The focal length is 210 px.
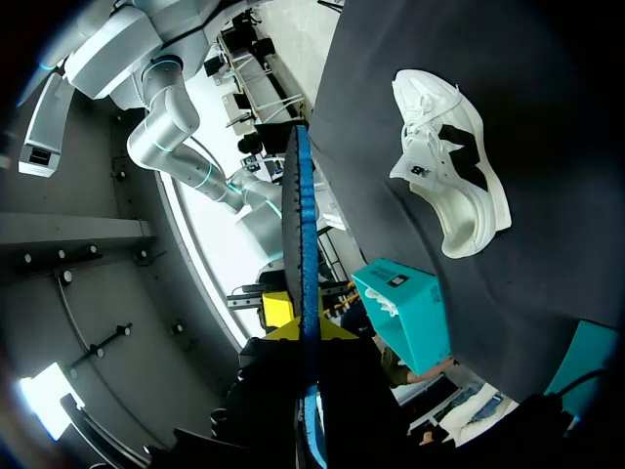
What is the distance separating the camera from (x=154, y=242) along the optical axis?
2674 mm

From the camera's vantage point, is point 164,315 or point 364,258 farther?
point 164,315

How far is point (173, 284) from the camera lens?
277.7cm

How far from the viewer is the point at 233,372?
9.914ft

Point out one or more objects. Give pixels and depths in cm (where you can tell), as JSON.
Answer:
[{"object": "box", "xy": [405, 313], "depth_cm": 44.3}, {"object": "insole", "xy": [301, 225]}, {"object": "shoe", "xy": [451, 166], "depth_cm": 19.4}]

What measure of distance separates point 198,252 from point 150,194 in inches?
52.32

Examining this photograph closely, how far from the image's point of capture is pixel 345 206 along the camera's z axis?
94.0 centimetres

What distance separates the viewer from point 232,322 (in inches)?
117.23

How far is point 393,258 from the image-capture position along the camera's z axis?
2.243ft

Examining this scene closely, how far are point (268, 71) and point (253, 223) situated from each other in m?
4.310

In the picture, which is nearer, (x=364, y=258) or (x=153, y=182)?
(x=364, y=258)

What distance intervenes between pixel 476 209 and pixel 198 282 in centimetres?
329.4

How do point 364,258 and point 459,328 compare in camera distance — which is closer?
point 459,328

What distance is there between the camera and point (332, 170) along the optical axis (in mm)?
866

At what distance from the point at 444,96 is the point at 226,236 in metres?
3.377

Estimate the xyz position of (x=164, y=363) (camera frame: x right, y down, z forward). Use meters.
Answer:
(-1.943, 1.653, 1.845)

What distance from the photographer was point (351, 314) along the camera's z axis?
6.328 ft

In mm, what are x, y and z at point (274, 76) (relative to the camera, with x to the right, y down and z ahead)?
(-708, -3212, 3093)
